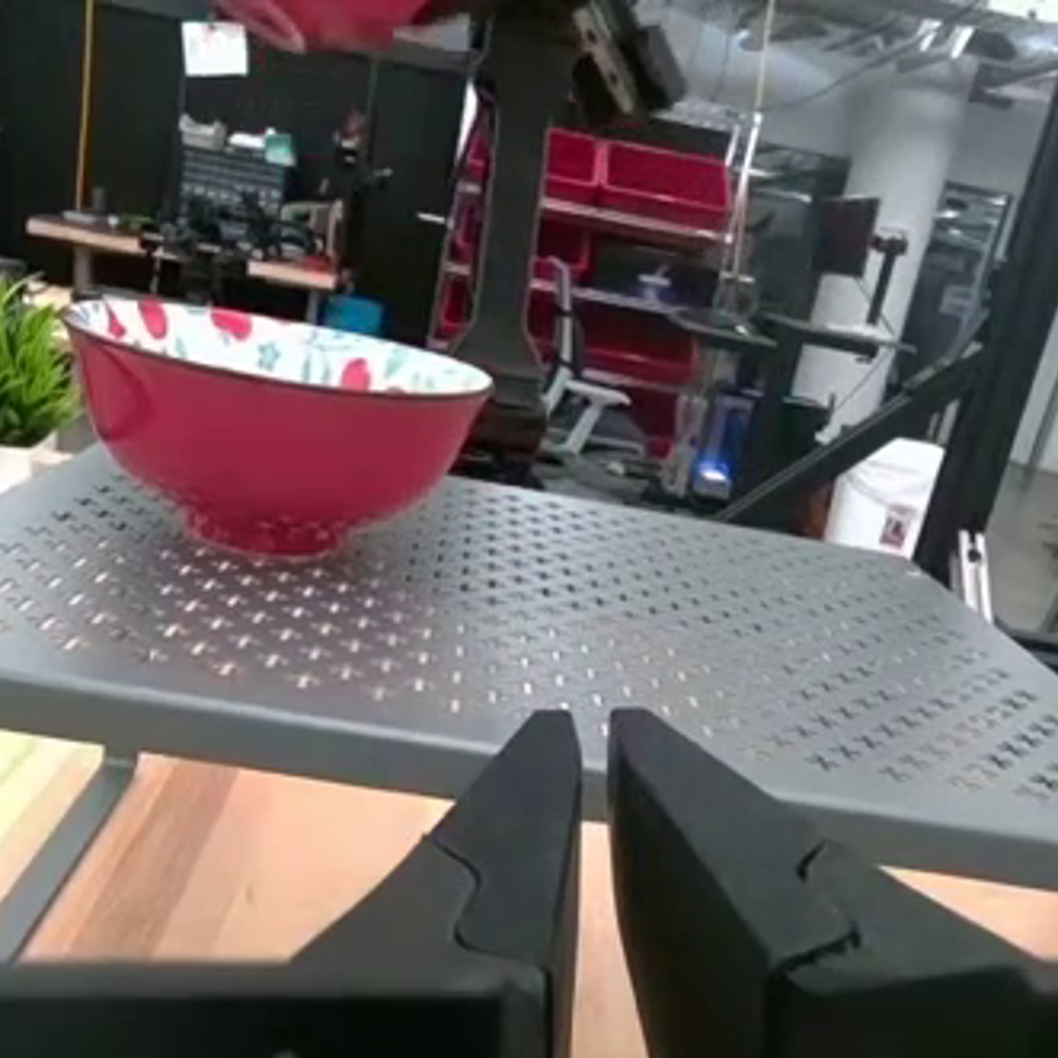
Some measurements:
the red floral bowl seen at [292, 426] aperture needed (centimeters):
9.1
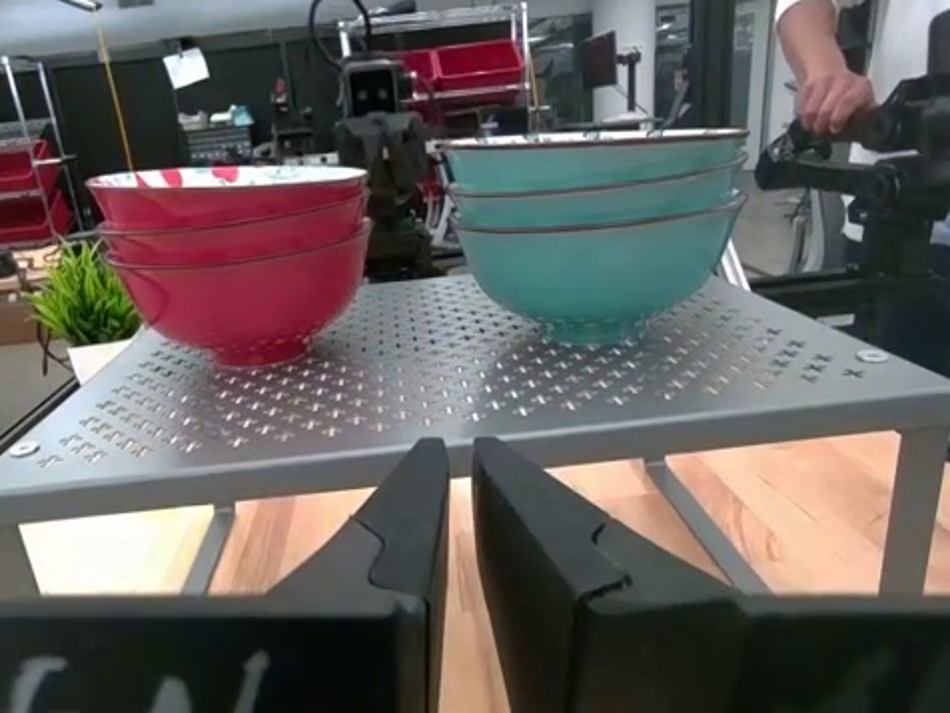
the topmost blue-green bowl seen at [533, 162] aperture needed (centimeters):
1.7
